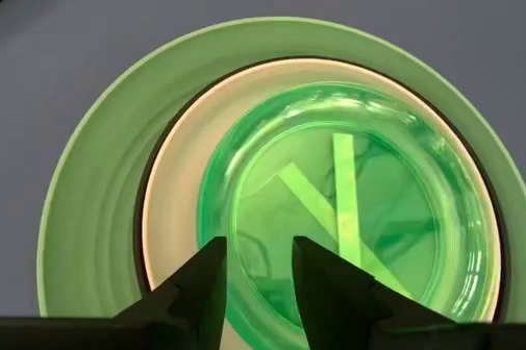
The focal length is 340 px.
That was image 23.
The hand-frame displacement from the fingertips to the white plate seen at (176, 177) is 1.4 inches left, 0.1 inches up and 2.8 inches forward.
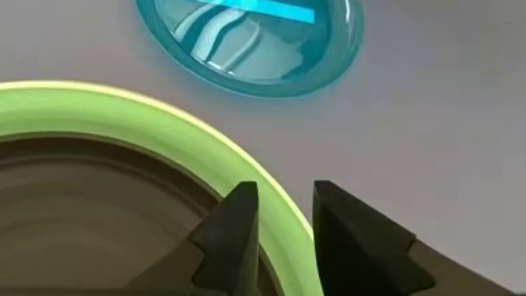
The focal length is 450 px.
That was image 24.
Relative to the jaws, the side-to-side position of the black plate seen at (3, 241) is 4.7 inches left.
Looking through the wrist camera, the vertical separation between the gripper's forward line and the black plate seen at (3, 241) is 2.6 inches down.
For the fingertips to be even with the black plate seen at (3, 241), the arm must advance 3.0 inches.
